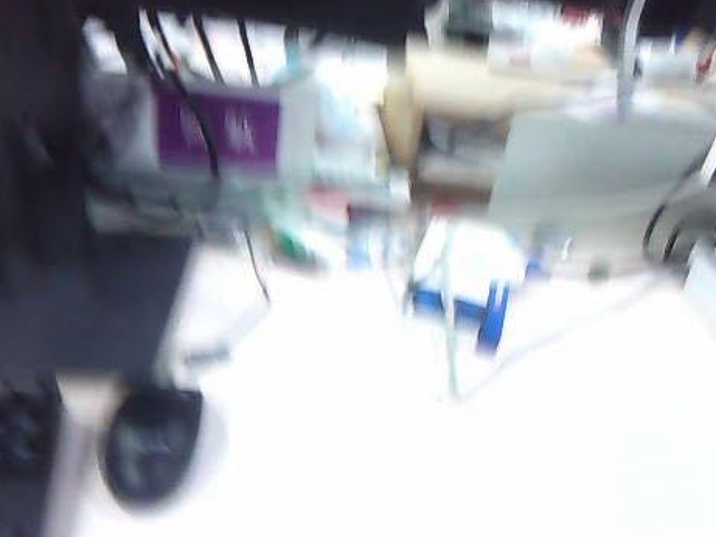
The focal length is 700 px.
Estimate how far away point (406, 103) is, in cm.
80.7
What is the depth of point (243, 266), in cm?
68.6
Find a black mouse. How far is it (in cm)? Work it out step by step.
Position in the image: (148, 446)
Edge pixels: (104, 438), (193, 453)
Apparent size = √((193 − 104)² + (453 − 438)²) = 90 px
Physical size ≈ 5.5 cm
Distance = focal length × physical size / apparent size = 700 × 5.5 / 90 = 42.8 cm
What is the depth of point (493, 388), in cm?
60.2
